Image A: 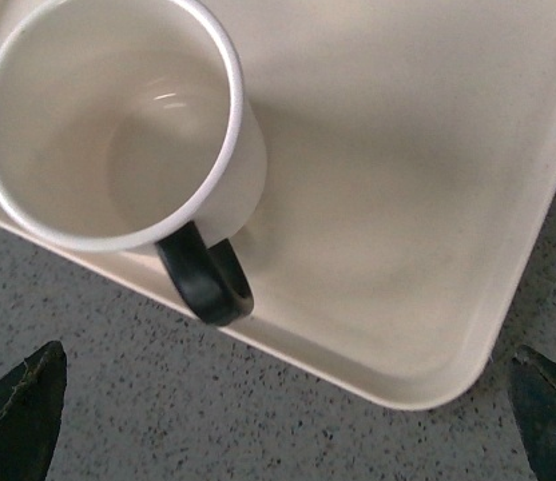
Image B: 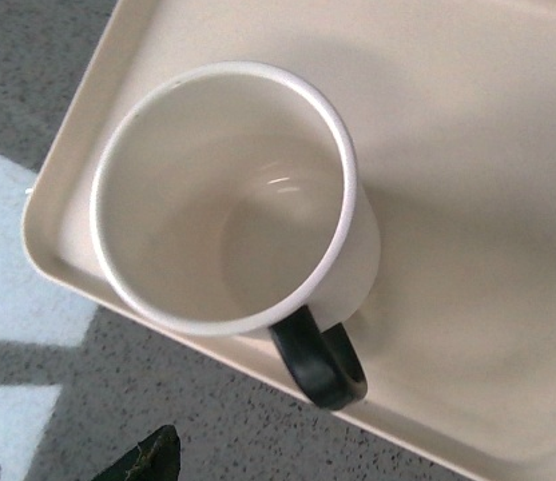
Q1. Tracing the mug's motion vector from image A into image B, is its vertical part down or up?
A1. down

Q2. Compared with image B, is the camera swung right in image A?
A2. yes

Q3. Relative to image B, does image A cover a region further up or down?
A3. down

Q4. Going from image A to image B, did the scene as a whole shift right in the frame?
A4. yes

